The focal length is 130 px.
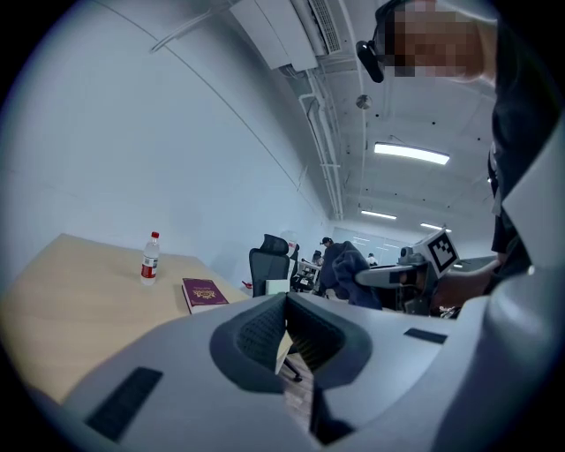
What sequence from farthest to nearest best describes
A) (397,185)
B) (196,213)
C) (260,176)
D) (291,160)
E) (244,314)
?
(397,185) > (291,160) > (260,176) > (196,213) > (244,314)

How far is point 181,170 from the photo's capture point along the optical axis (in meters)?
0.830

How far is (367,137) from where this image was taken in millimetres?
2135

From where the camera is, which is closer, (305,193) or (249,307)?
(249,307)

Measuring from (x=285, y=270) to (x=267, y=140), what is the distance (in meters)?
1.623

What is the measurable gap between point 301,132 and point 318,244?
361.1 centimetres

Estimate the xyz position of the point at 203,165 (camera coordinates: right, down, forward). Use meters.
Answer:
(-0.665, -0.518, 0.973)

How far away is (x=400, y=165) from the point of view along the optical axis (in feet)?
8.025

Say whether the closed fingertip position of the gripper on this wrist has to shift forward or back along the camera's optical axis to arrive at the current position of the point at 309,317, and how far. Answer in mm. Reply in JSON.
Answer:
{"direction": "back", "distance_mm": 38}

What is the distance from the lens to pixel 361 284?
7.91 inches

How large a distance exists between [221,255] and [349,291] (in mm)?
1340

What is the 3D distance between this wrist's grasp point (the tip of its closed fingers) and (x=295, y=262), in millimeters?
2822

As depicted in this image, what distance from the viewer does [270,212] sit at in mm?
1943

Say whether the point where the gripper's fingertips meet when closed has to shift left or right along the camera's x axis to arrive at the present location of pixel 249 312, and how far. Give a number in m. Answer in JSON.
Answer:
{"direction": "left", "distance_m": 0.028}

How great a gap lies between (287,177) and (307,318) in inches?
88.14

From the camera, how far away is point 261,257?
1.225 metres

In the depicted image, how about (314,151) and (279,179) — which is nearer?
(279,179)

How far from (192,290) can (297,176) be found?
7.894 ft

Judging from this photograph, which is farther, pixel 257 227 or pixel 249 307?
pixel 257 227

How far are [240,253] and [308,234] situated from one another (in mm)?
2380

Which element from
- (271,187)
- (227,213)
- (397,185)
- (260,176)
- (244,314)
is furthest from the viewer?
(397,185)

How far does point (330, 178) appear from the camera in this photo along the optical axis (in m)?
2.871

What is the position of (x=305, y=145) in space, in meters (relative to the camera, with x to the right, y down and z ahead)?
(0.488, -1.681, 2.472)

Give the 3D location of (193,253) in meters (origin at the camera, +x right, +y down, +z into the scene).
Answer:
(-0.777, 0.239, 1.035)

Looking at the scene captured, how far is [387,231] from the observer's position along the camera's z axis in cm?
441.4

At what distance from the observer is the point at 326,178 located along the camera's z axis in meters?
2.900

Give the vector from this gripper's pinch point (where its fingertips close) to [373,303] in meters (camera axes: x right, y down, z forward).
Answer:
(0.151, 0.080, 0.075)
